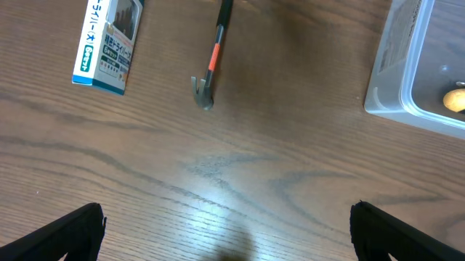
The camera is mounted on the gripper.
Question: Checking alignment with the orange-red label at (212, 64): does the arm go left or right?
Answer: left

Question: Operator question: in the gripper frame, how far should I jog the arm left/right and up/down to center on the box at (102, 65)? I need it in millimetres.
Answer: 140 to the left and 25 up

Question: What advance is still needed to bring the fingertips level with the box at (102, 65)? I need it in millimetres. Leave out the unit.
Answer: 184

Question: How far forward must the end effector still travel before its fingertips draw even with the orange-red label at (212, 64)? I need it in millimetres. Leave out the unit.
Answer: 213

